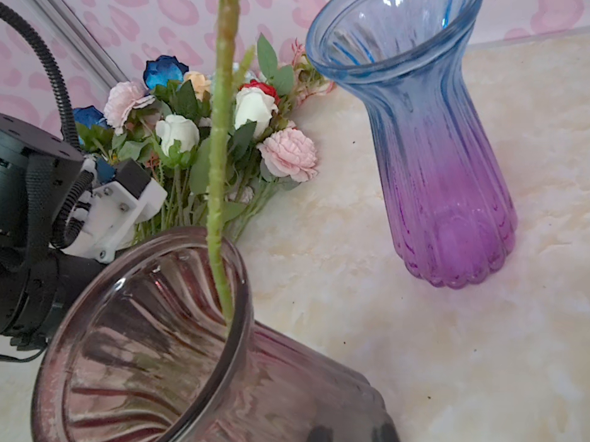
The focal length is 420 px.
Does pixel (x=435, y=26) sit beyond the 100 mm mark from the camera? Reply YES or NO. YES
Check if pixel (x=44, y=3) is closer to camera than pixel (x=366, y=335). Reply YES or NO. NO
Distance, pixel (x=210, y=21) to pixel (x=44, y=3)? Give it in millimeters. The distance is about 302 mm.
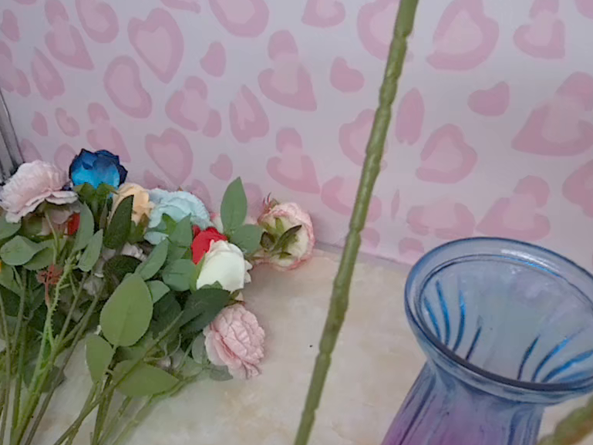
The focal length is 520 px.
Does pixel (x=235, y=323) sit beyond the 200 mm mark from the camera? Reply YES or NO. YES
Check if pixel (x=0, y=80) is closer to camera than pixel (x=96, y=7). Reply YES or NO. NO
Distance, pixel (x=235, y=323) to pixel (x=200, y=252)? Give it in millimeters. The distance is about 86 mm.
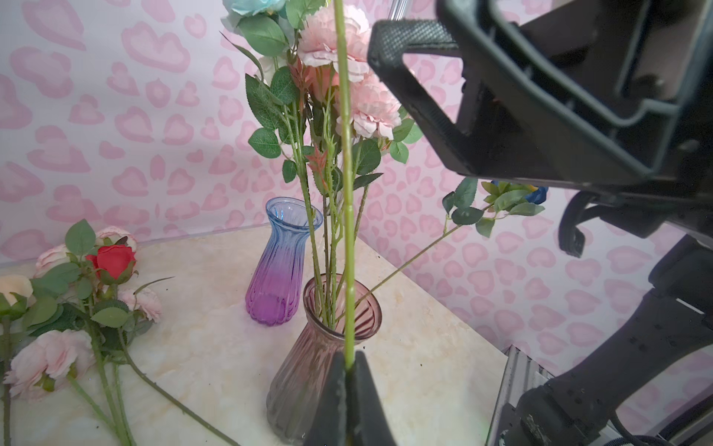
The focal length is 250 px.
Does pixel (x=494, y=304) sit beyond the 400 mm mark from the camera? Reply YES or NO. YES
Check if pixel (x=508, y=280) is closer to camera than pixel (x=108, y=427). Reply YES or NO. NO
Distance, pixel (x=235, y=112) to pixel (x=108, y=427)? Give it in millimeters. The distance is about 564 mm.
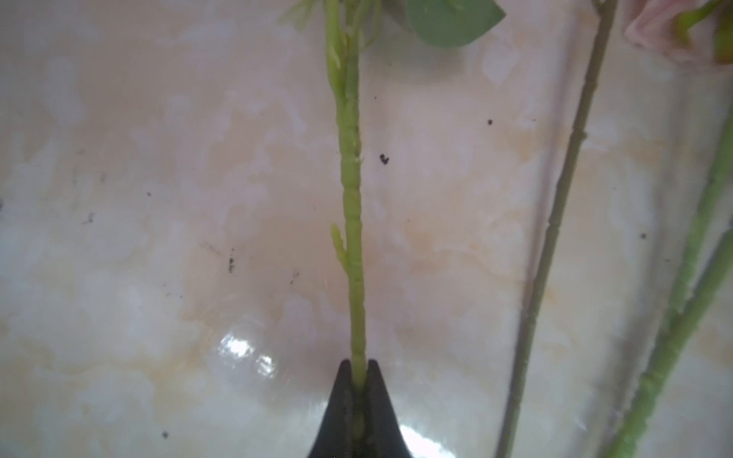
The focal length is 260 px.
Does pixel (x=648, y=38) sit beyond the 200 mm mark from the camera? Reply YES or NO. NO
Distance, pixel (x=625, y=270) to pixel (x=648, y=38)? Give it in millimeters. The distance is about 92 mm.
